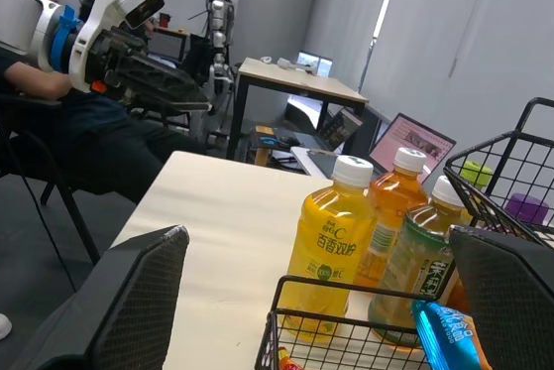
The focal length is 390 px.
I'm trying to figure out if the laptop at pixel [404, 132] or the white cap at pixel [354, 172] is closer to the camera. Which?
The white cap is the nearer one.
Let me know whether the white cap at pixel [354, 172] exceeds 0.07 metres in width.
No.
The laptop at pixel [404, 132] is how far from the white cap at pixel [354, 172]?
Just about 45.6 inches.
